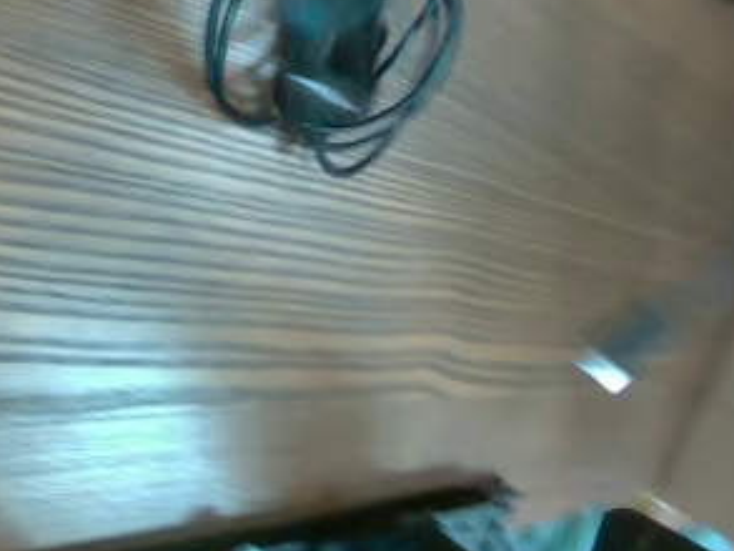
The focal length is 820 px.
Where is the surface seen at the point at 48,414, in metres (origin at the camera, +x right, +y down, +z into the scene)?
(-0.138, 0.061, 0.338)

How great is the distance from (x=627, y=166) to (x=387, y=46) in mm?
289

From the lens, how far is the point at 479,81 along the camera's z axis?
0.46 m

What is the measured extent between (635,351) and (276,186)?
0.49 metres

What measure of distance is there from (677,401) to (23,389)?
2.467 feet

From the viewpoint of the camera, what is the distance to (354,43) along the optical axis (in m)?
0.37

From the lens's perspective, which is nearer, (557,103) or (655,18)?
(557,103)

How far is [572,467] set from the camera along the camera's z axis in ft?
2.58

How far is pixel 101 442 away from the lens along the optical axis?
0.37m

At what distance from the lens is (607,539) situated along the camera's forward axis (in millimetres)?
99

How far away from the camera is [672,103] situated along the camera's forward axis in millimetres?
638

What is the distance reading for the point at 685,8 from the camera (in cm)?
59.7

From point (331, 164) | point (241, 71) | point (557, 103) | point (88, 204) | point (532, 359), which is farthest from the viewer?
point (532, 359)

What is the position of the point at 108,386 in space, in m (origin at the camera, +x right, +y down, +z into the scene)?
(-0.117, 0.051, 0.357)

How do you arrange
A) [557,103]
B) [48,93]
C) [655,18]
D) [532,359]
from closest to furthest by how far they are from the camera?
[48,93]
[557,103]
[655,18]
[532,359]

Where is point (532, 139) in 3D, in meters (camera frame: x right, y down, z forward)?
(0.098, -0.084, 0.524)

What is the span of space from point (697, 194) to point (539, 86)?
288 mm

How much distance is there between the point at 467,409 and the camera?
60.3 cm

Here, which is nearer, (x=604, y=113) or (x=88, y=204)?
(x=88, y=204)

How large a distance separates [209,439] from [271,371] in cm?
4.9

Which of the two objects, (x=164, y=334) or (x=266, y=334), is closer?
(x=164, y=334)

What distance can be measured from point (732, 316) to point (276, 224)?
2.231ft

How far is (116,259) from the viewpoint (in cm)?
33.2
